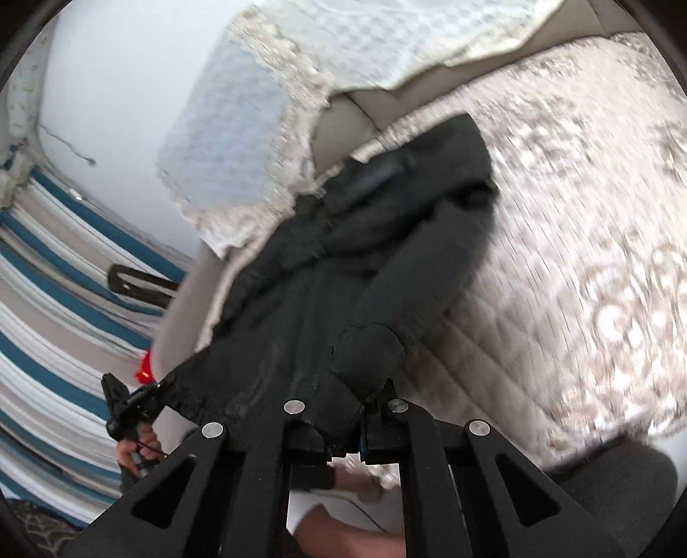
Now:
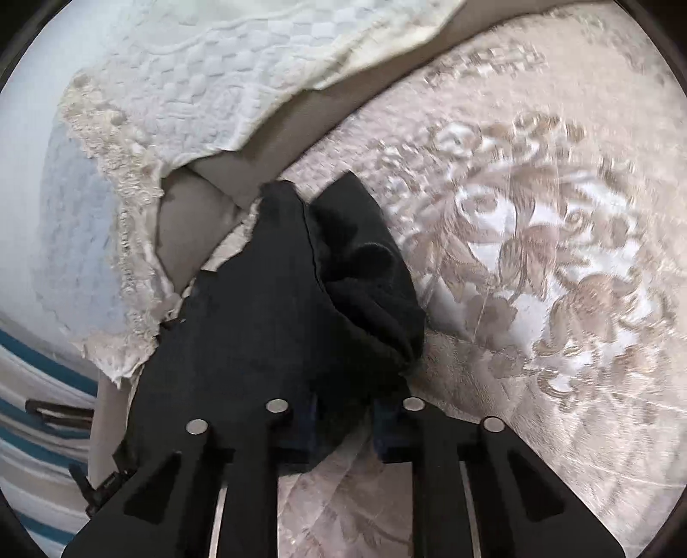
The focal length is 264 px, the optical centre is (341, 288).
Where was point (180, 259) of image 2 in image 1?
[327, 151]
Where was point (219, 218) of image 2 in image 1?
[362, 132]
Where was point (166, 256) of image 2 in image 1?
[317, 147]
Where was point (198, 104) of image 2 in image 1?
[364, 54]
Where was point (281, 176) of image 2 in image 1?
[414, 111]
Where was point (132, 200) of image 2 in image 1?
[300, 103]
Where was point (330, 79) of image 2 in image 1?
[454, 61]
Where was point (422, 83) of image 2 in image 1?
[508, 74]
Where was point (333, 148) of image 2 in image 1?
[451, 100]
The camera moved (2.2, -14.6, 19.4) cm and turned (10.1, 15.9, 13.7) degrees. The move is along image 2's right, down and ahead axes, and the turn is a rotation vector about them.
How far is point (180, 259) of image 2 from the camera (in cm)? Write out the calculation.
Same point in image 1: (327, 151)
Lens distortion: too large to triangulate
Depth ≈ 41.7 cm
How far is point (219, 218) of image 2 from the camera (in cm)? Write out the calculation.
Same point in image 1: (362, 132)
Lens distortion: too large to triangulate
Depth ≈ 42.4 cm
